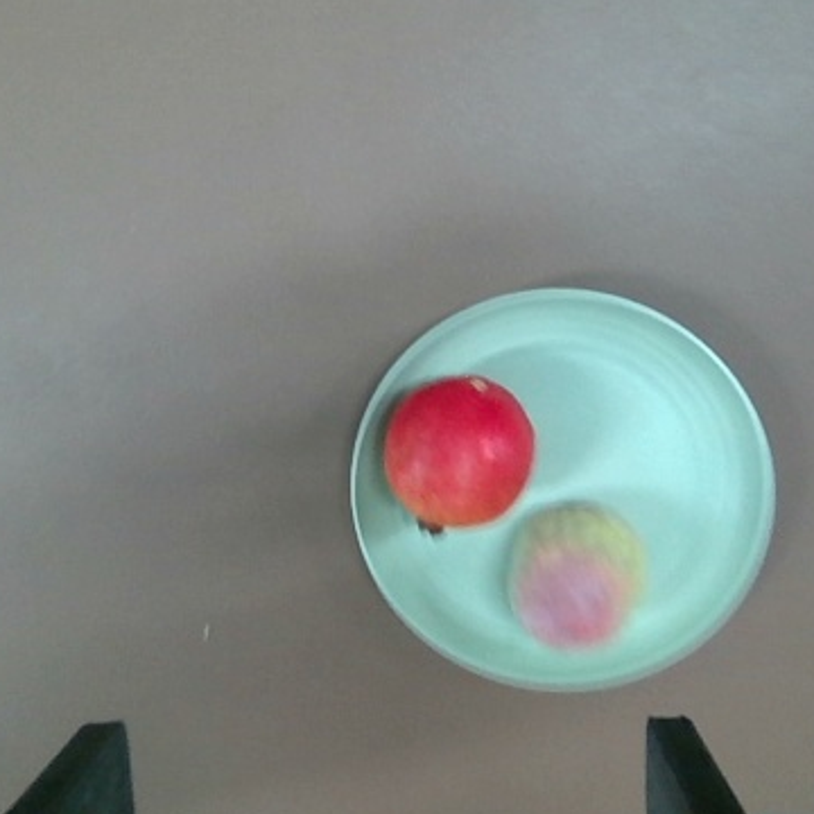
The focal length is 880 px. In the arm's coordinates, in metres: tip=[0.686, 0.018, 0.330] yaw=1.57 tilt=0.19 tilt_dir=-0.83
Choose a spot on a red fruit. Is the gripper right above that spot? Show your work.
Red fruit: pixel (457, 435)
Going straight down, the gripper lands at: (496, 401)
Gap right in the image: about -0.018 m
Gap up in the image: about -0.015 m
Image right, in the arm's axes = (cos(yaw), sin(yaw)) = (cos(1.57), sin(1.57)) = (0.001, 1.000)
Image up, in the arm's axes = (-sin(yaw), cos(yaw)) = (-1.000, 0.001)
Move = gap right * image right + gap up * image up = -0.018 * (0.001, 1.000) + (-0.015) * (-1.000, 0.001) = (0.015, -0.018) m
Target = tip + move = (0.686, 0.018) + (0.015, -0.018) = (0.701, 0.000) m
Distance to move = sqrt(0.015^2 + (-0.018)^2) = 0.023 m
Lined up (within 0.02 m)? 0.023 >= 0.02, so no
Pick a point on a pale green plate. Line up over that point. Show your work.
Pale green plate: pixel (650, 433)
Going straight down, the gripper lands at: (496, 401)
Gap right in the image: about 0.081 m
Gap up in the image: about -0.029 m
Image right, in the arm's axes = (cos(yaw), sin(yaw)) = (cos(1.57), sin(1.57)) = (0.001, 1.000)
Image up, in the arm's axes = (-sin(yaw), cos(yaw)) = (-1.000, 0.001)
Move = gap right * image right + gap up * image up = 0.081 * (0.001, 1.000) + (-0.029) * (-1.000, 0.001) = (0.029, 0.081) m
Target = tip + move = (0.686, 0.018) + (0.029, 0.081) = (0.715, 0.099) m
Distance to move = sqrt(0.029^2 + 0.081^2) = 0.086 m
Lined up before the move (within 0.02 m)? 0.086 >= 0.02, so no
